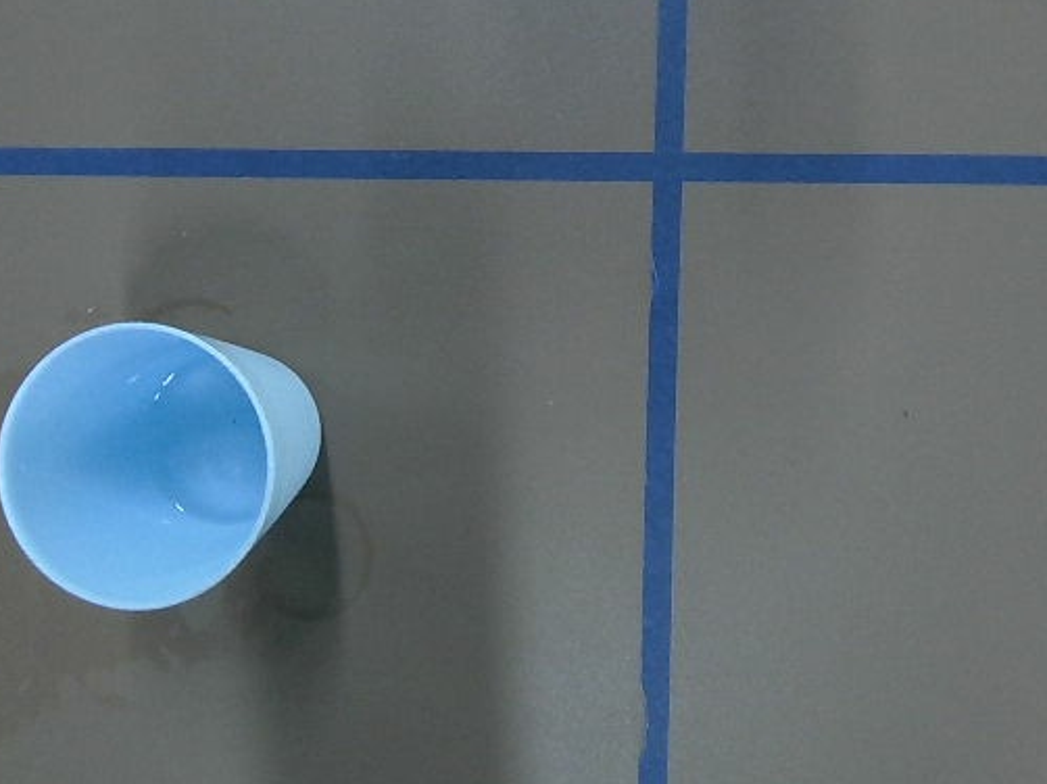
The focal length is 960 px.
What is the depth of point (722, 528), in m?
0.33
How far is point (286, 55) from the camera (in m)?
0.34
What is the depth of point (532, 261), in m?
0.33
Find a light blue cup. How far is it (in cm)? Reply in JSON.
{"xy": [157, 445], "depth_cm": 33.1}
